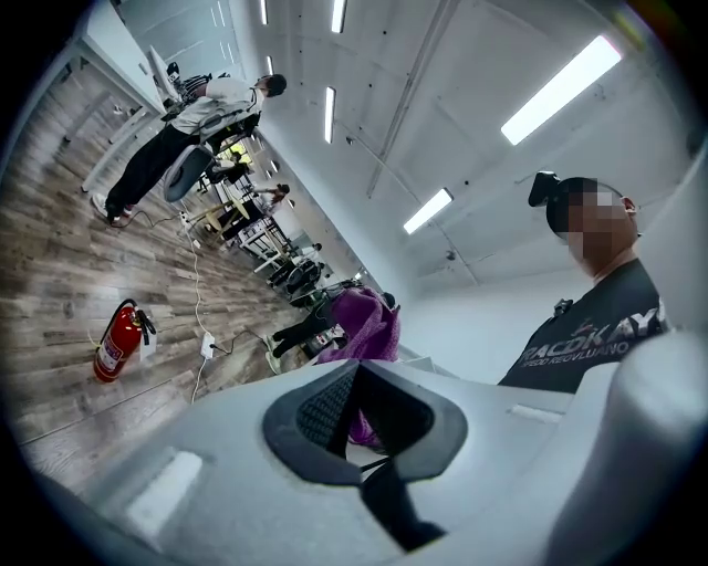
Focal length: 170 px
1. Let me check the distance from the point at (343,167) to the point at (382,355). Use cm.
474.8
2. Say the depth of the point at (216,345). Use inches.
41.6
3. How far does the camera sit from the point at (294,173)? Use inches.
149.6
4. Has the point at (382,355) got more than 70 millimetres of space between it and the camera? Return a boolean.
True
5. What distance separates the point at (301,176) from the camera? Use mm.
3820
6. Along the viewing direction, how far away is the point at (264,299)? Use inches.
110.9
